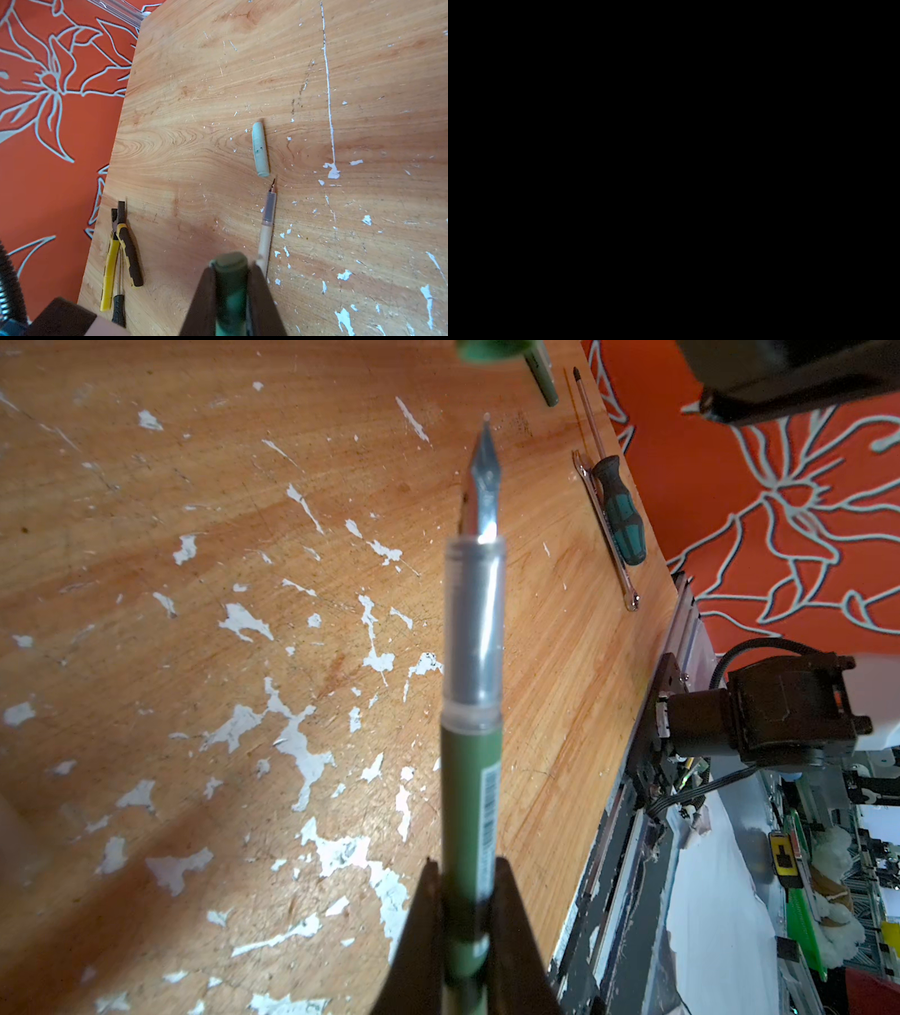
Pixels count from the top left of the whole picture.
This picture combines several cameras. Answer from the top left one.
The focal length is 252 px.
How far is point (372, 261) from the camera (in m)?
0.188
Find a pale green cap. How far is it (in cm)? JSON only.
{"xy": [261, 149], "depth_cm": 27.6}
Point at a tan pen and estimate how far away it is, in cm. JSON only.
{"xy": [267, 228], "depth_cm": 24.9}
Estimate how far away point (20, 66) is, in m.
0.553
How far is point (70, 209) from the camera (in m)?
0.603
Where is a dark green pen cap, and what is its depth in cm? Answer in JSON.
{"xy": [231, 291], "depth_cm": 8.1}
